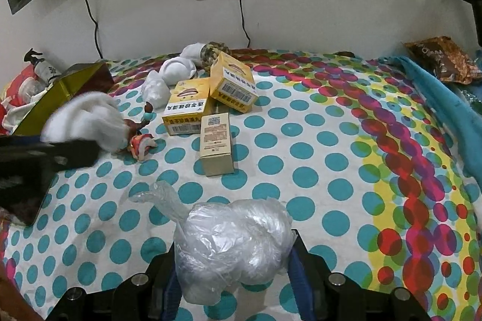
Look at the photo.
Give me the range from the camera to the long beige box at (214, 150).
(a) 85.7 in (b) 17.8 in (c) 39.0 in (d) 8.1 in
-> d
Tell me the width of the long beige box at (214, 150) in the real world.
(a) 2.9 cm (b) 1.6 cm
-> a
